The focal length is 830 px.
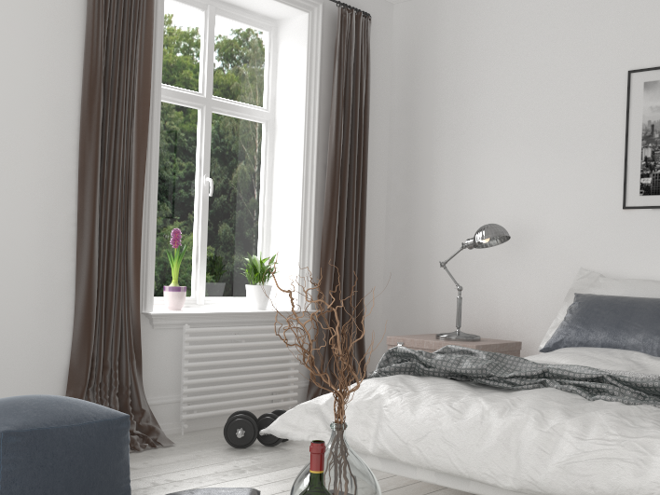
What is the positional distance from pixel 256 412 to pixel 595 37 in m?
3.07

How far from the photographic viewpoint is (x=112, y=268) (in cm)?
428

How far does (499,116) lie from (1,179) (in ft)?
10.0

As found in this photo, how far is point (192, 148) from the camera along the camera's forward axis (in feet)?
17.0

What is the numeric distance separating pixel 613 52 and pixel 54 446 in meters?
3.77

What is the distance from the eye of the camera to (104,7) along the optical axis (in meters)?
4.24

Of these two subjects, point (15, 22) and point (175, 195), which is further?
point (175, 195)

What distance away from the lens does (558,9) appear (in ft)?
16.8

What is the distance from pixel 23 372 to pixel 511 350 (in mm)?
2687

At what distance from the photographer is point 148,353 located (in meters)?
4.52

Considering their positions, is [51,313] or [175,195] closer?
[51,313]

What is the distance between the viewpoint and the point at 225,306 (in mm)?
5328

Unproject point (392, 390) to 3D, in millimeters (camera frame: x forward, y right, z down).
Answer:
(3064, 235, 533)

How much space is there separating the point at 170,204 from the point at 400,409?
2579 millimetres

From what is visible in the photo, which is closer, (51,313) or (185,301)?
(51,313)

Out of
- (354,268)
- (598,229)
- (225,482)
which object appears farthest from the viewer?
(354,268)

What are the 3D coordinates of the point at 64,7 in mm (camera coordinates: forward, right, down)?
(4161, -1295, -1171)

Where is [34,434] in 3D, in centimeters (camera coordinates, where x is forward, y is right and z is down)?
(288, -101, 64)

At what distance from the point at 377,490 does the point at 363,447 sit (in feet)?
3.87

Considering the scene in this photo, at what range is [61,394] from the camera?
13.6 feet

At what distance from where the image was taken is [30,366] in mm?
4033

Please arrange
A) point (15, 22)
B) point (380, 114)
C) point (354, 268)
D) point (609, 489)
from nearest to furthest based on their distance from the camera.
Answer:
point (609, 489) < point (15, 22) < point (354, 268) < point (380, 114)

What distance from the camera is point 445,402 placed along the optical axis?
114 inches
